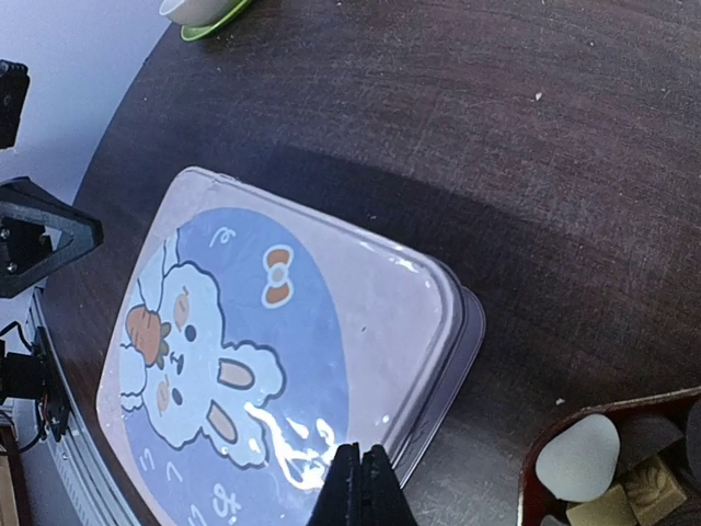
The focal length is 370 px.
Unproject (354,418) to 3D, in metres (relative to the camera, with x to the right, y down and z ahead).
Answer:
(0.000, 0.050, 0.111)

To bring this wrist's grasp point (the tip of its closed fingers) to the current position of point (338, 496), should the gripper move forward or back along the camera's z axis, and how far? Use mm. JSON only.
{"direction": "back", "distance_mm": 26}

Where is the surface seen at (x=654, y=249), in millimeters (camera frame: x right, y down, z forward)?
(131, -5, 126)

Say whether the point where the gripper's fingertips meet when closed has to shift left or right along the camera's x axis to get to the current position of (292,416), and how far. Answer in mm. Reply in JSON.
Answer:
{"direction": "left", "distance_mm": 23}

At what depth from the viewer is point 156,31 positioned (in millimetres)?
497

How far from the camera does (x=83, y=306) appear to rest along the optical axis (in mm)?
358

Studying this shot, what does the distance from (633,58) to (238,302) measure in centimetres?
24.0

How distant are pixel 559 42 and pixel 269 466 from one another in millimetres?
256

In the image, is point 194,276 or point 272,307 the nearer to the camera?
point 272,307

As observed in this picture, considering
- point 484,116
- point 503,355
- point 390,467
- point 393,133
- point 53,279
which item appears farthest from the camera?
point 53,279

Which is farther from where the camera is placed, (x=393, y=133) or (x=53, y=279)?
(x=53, y=279)

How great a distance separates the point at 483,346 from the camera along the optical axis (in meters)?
0.15

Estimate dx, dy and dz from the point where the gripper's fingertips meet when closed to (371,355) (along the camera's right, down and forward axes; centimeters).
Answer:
(0.3, -2.5, 2.1)

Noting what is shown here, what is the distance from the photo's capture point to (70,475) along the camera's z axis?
30.8 cm

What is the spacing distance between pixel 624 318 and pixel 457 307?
0.09 metres

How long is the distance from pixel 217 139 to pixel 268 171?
8.5cm

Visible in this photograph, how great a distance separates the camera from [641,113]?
13.9 cm

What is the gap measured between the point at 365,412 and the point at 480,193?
0.12 m

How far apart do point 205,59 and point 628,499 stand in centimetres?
49.3

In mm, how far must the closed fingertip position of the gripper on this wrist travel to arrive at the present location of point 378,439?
15

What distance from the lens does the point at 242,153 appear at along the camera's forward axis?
0.27 meters

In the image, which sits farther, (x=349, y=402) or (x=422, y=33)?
(x=422, y=33)

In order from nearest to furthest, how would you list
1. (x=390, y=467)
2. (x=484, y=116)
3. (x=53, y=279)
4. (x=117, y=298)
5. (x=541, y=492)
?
(x=390, y=467), (x=541, y=492), (x=484, y=116), (x=117, y=298), (x=53, y=279)

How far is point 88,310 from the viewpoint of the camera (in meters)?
0.35

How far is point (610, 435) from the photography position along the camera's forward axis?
0.10 metres

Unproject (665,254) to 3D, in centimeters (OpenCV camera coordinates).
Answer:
(13.5, -0.3, 12.3)

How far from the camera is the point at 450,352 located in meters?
0.11
